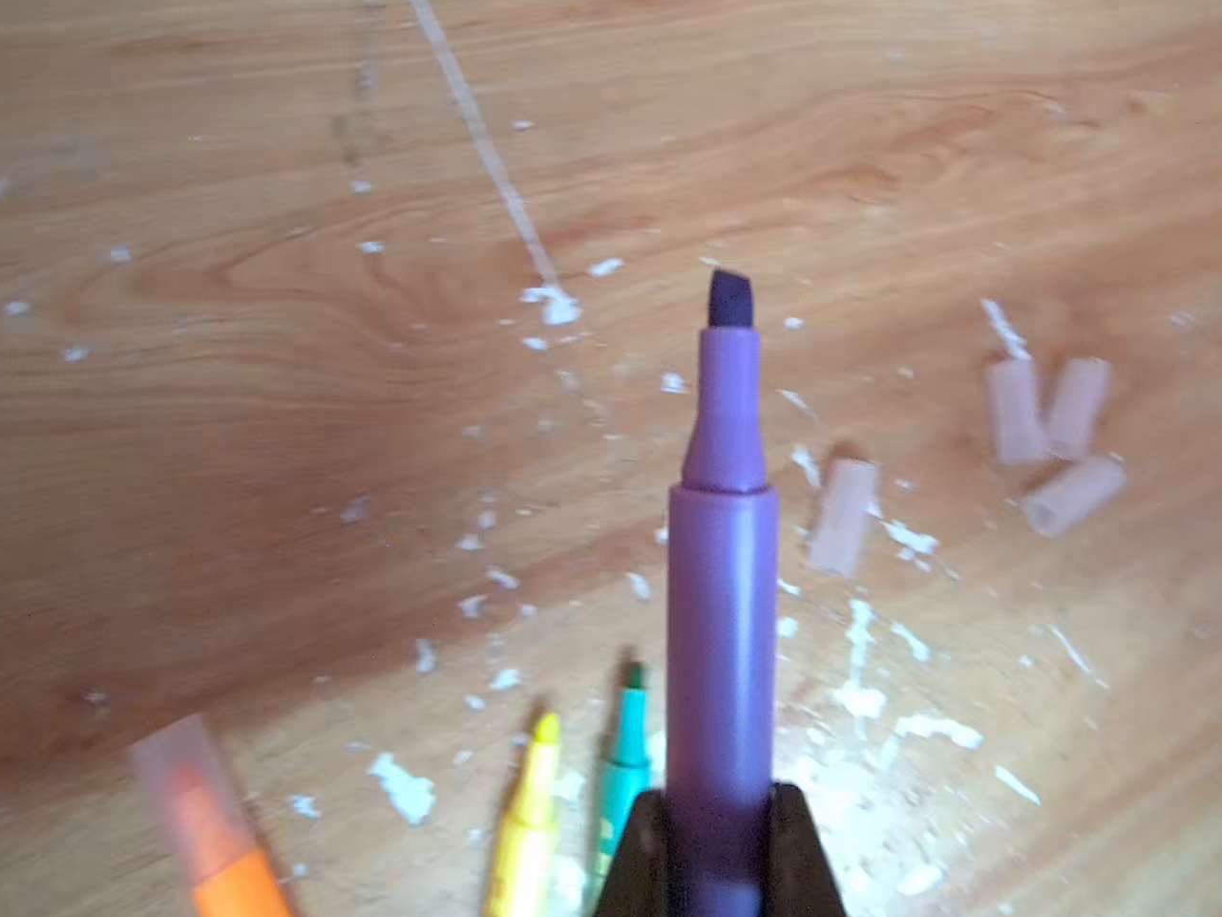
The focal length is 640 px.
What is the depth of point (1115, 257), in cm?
27.8
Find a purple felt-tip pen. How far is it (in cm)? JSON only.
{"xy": [732, 591], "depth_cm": 7.0}
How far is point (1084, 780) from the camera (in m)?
0.235
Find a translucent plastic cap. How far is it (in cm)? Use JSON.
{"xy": [185, 782], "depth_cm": 16.4}
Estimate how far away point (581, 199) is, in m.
0.216
